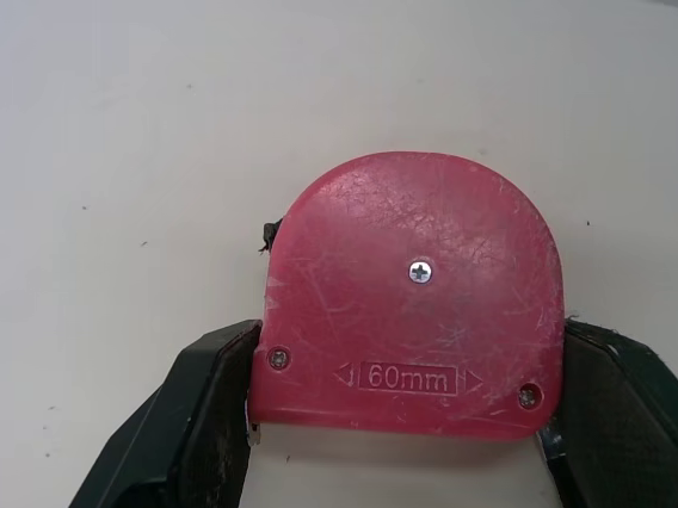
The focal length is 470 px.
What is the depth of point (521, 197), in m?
0.091
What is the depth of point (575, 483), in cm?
9.2
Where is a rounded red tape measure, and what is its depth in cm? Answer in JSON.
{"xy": [413, 298], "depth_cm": 8.6}
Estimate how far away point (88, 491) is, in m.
0.058
